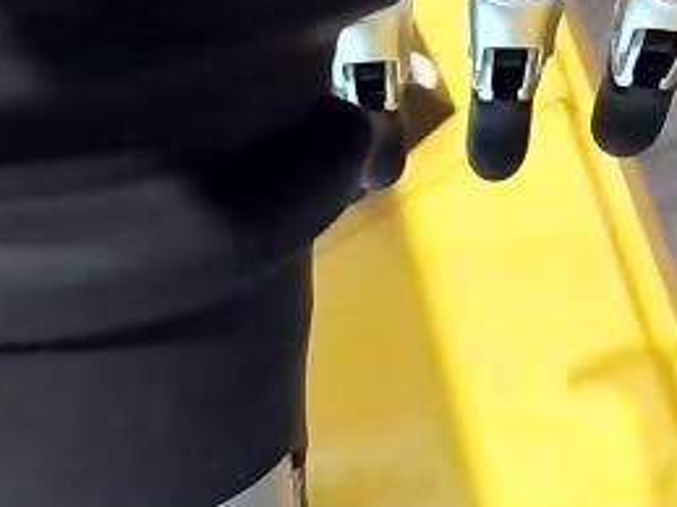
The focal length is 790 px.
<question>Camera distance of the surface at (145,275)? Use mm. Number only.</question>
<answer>52</answer>
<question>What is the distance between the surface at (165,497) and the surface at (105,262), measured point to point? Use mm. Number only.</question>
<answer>20</answer>
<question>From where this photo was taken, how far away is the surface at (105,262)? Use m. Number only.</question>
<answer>0.051</answer>
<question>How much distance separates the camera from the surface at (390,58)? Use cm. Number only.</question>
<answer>16.3</answer>
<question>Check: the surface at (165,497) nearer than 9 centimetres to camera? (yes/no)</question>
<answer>Yes</answer>
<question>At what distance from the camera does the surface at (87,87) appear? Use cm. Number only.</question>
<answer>4.9</answer>
